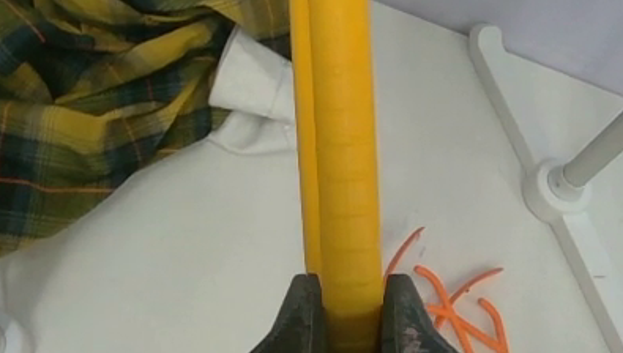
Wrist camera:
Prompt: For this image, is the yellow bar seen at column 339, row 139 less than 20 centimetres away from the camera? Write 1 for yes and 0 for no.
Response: 1

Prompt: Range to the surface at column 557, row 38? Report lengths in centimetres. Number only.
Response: 67.5

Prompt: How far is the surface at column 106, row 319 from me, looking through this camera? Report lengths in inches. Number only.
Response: 19.6

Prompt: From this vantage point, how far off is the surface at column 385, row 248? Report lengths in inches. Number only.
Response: 22.3

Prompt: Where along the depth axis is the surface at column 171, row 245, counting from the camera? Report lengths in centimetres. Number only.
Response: 53.2

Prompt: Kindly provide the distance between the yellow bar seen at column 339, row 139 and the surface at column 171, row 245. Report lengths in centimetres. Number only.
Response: 43.5

